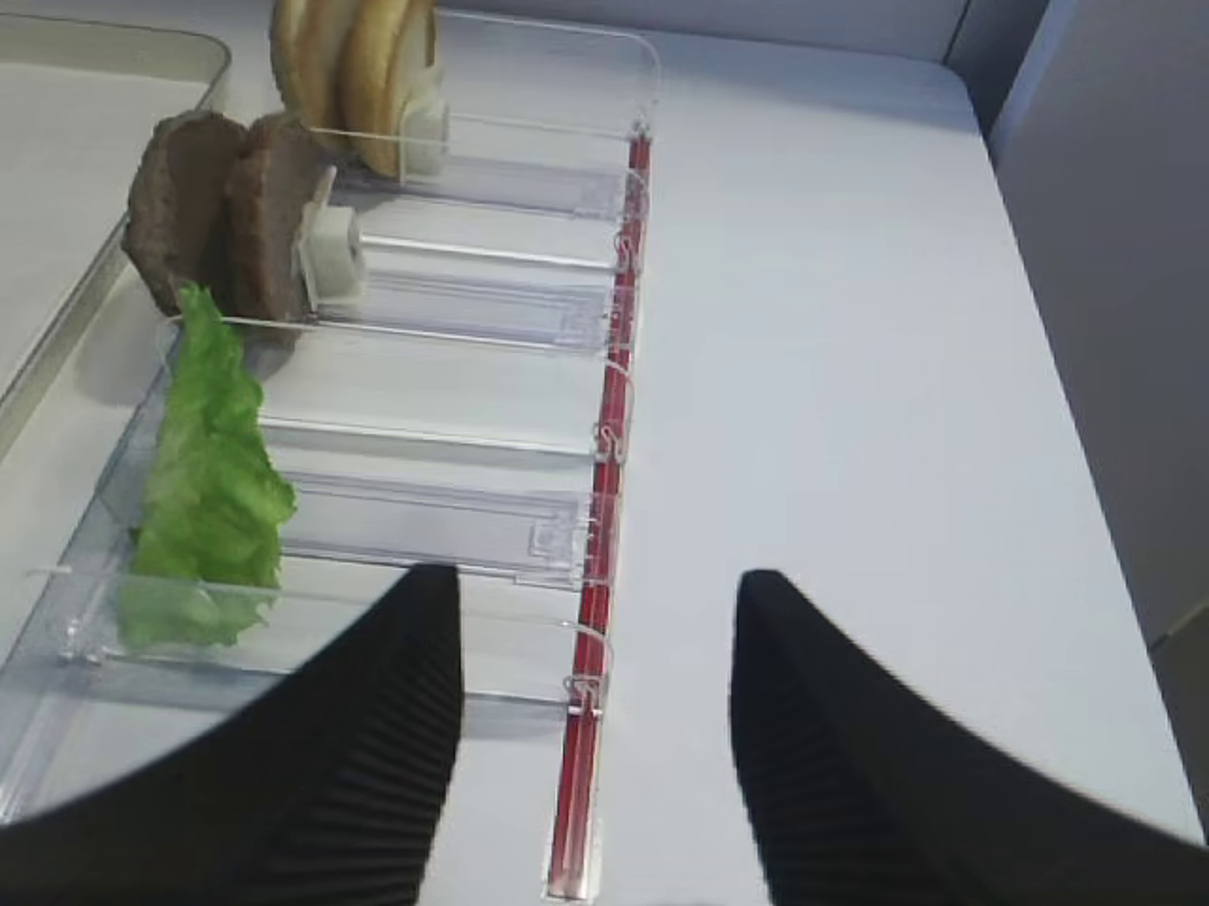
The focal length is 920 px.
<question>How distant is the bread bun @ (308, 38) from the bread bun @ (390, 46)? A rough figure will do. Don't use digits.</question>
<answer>Four centimetres</answer>
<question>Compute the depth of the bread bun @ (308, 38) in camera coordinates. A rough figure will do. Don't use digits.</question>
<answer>Forty-one centimetres</answer>
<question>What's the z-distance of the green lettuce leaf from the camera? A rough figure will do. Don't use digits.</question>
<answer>Twenty-seven centimetres</answer>
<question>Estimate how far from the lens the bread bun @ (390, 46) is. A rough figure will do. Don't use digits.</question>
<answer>Forty centimetres</answer>
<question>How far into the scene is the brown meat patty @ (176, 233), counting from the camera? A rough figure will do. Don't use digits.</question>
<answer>Thirty-three centimetres</answer>
